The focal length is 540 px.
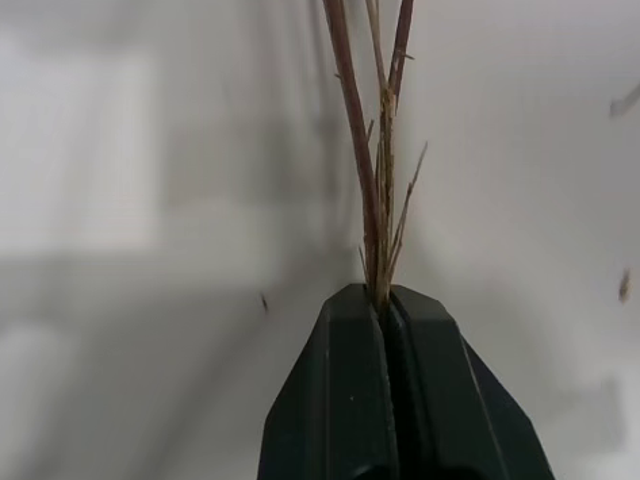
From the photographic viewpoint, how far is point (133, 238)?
107mm

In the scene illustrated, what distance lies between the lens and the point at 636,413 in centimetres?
11.6

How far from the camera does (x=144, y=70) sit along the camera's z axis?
110 millimetres

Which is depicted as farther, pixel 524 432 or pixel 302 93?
pixel 302 93

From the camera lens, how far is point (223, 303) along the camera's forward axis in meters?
0.106

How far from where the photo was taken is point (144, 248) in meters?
0.107

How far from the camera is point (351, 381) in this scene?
67 mm

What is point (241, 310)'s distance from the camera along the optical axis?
106 mm

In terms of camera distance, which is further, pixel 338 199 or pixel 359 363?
pixel 338 199

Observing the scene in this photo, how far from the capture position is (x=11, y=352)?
0.104m

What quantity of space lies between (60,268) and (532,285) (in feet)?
0.322

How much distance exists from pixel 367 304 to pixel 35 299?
0.217ft

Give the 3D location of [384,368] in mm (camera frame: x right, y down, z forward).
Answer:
(9, 17, 70)

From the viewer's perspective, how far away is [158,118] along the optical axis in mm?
109

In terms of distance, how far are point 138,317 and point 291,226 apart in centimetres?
3.5

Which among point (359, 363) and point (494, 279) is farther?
point (494, 279)

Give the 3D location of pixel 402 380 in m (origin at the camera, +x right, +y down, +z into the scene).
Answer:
(0.011, 0.019, 0.072)

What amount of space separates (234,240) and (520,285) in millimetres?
62

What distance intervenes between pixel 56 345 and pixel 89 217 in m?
0.026

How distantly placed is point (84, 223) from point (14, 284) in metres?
0.018

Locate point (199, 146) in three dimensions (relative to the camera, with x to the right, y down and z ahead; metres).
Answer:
(-0.024, -0.019, 0.109)
